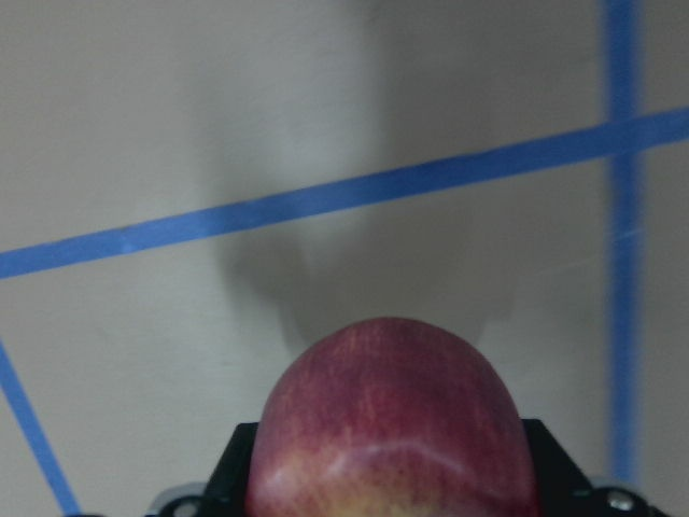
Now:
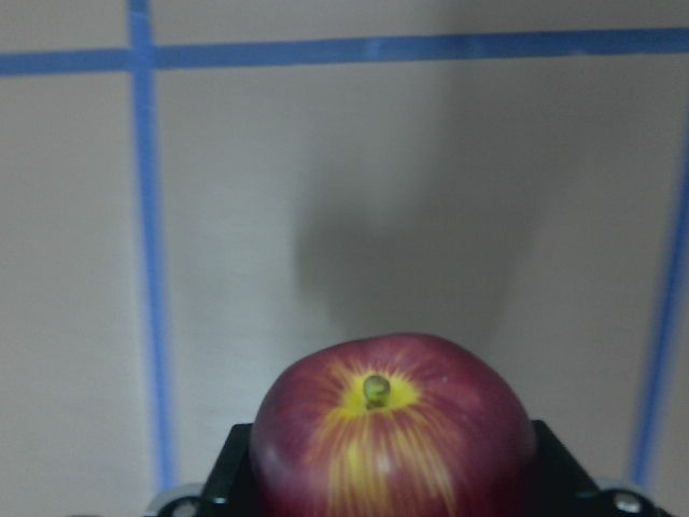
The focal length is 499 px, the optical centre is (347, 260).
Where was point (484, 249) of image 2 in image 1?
out of view
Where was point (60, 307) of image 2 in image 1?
out of view
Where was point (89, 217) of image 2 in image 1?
out of view
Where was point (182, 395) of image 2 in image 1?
out of view
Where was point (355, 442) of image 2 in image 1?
moved
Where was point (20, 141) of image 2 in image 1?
out of view
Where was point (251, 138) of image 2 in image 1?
out of view
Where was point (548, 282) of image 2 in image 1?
out of view
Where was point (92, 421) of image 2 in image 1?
out of view
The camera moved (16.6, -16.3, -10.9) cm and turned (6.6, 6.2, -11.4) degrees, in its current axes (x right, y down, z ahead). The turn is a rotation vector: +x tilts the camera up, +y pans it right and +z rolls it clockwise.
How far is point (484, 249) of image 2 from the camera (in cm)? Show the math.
Same point in image 1: out of view, so can't triangulate
Estimated depth ≈ 22.5 cm
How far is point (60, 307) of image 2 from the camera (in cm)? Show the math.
Same point in image 1: out of view, so can't triangulate
Estimated depth ≈ 23.8 cm
